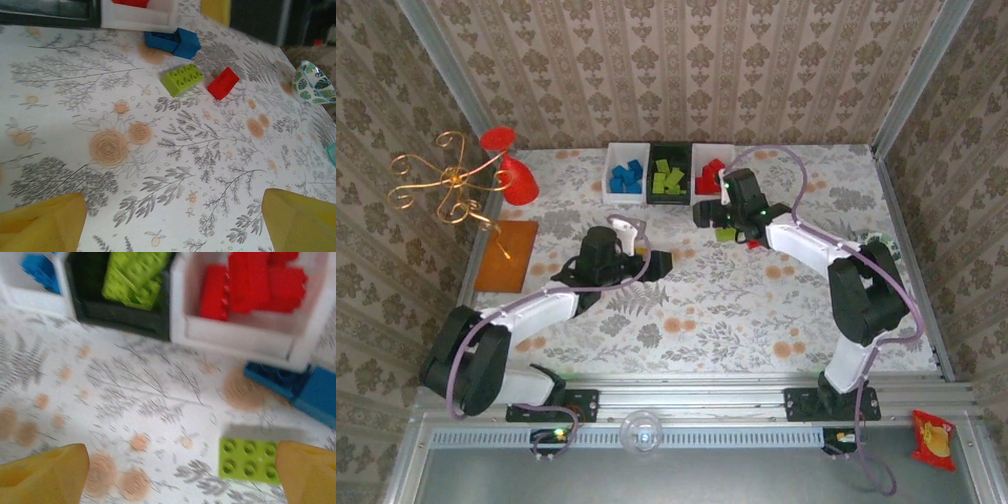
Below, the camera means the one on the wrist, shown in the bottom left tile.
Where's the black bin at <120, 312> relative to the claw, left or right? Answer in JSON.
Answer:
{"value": "left"}
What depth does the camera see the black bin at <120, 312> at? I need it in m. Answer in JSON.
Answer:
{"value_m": 0.22}
